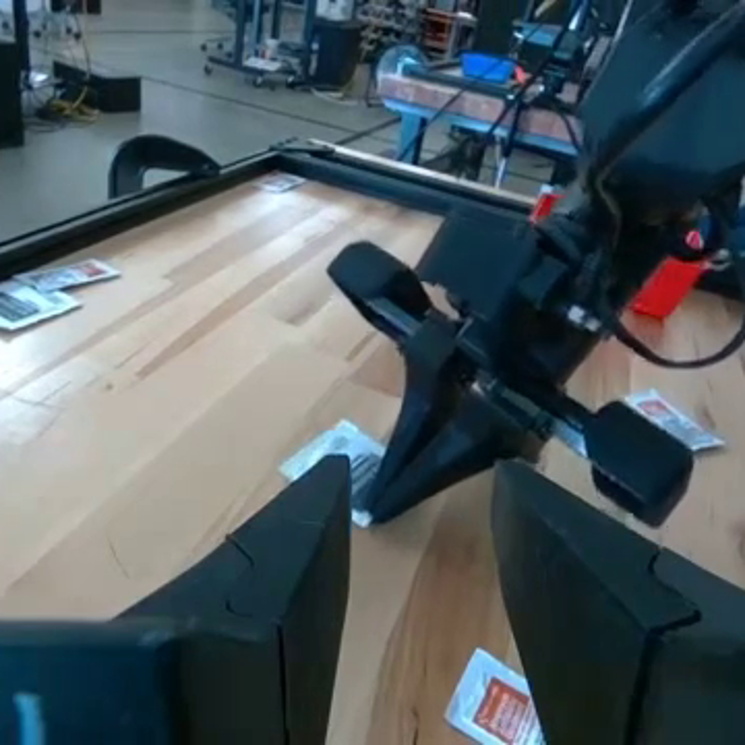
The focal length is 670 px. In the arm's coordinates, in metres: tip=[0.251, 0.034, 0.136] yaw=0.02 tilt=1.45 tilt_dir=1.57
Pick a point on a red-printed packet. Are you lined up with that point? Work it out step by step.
Red-printed packet: at (489, 710)
Going straight down, the gripper lands: below the picture
Gap right in the picture ~ 0.058 m
Gap up in the picture ~ 0.069 m
Picture right, in the arm's axes = (cos(yaw), sin(yaw)) = (cos(0.02), sin(0.02)) = (1.000, 0.020)
Picture up, in the arm's axes = (-sin(yaw), cos(yaw)) = (-0.020, 1.000)
Move = gap right * picture right + gap up * picture up = 0.058 * (1.000, 0.020) + 0.069 * (-0.020, 1.000) = (0.057, 0.070) m
New position = tip + move = (0.251, 0.034) + (0.057, 0.070) = (0.308, 0.104) m
Distance to move = sqrt(0.057**2 + 0.070**2) = 0.090 m
Lined up (within 0.02 m)? 0.090 >= 0.02, so no
